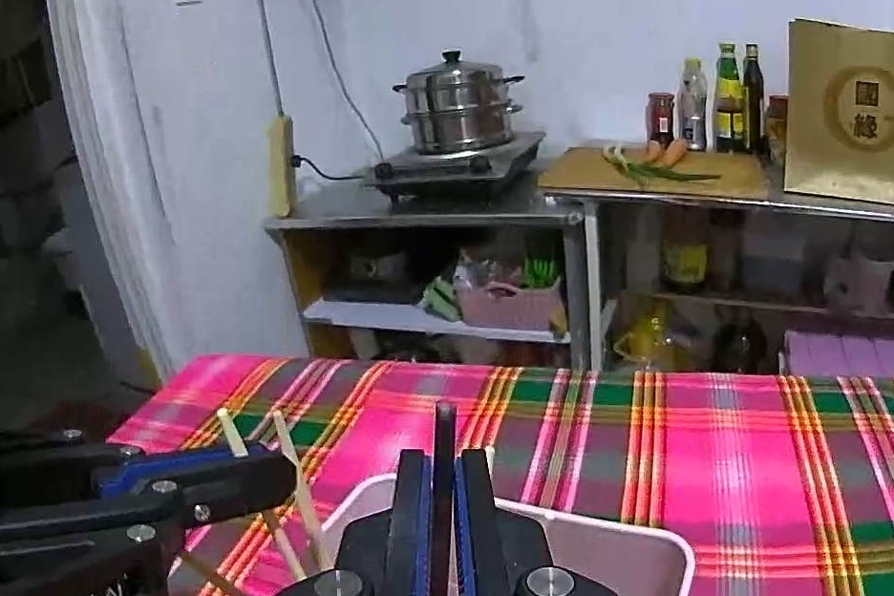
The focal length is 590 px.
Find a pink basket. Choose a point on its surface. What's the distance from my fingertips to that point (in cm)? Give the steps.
Where the fingertips would meet: at (441, 483), depth ~ 12.9 cm
Pink basket: at (506, 307), depth ~ 120.5 cm
Forward = object depth - fingertip depth = 120.5 - 12.9 = 107.6 cm
Right of the fingertips ~ 14.3 cm
Down from the fingertips ~ -6.6 cm
Straight-line distance = sqrt(forward**2 + right**2 + down**2) = sqrt(107.6**2 + 14.3**2 + (-6.6)**2) = 108.7 cm
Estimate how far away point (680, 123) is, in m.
1.26
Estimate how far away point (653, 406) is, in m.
0.49
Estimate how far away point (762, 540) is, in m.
0.33
